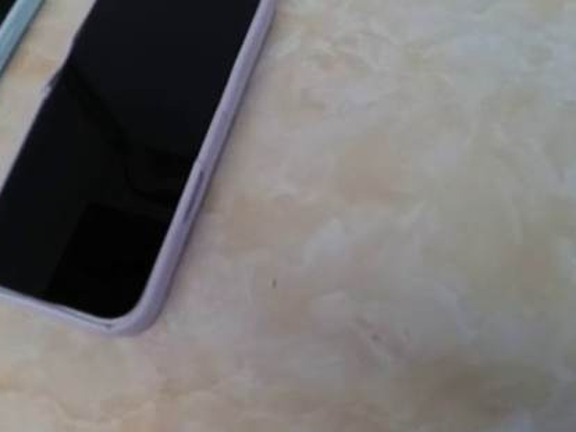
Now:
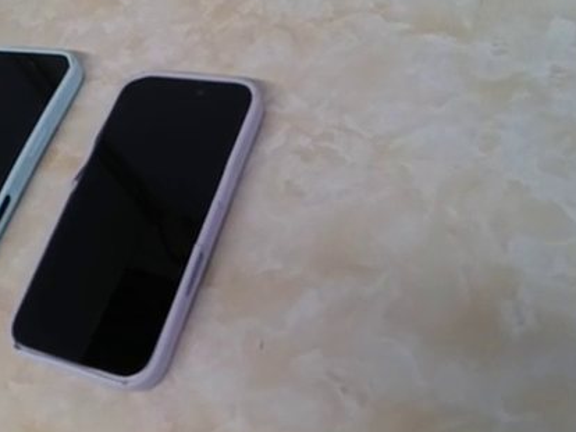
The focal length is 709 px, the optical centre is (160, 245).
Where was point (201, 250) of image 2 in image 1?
[201, 169]
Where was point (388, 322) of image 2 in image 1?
[427, 260]
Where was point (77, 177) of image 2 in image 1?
[50, 82]
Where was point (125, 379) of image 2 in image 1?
[109, 322]
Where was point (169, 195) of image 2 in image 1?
[162, 103]
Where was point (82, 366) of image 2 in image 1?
[56, 305]
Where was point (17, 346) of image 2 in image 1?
out of view
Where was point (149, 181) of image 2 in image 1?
[138, 86]
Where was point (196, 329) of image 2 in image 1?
[195, 263]
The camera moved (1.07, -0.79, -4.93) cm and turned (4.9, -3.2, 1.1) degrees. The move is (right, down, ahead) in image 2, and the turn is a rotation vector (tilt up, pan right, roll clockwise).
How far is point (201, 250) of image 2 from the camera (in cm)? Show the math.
Match in image 1: (201, 169)
Lens distortion: small
Corrected for the turn = (201, 169) rotated by (-4.9, 3.2, -1.1) degrees = (240, 229)
Parallax in x = 240 - 201 = 39 px
Pixels from centre = 240 - 160 = 80 px
Depth = (focal length × move right - pixels from centre × move ahead) / parallax = (709 × 1.07 - 80 × (-4.93)) / 39 = (758.63 - (-394.4)) / 39 = 1153.03 / 39 = 29.6 cm
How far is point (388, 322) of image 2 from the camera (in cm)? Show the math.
Match in image 1: (427, 260)
Lens distortion: too large to triangulate
Depth by eye ≈ 25.9 cm
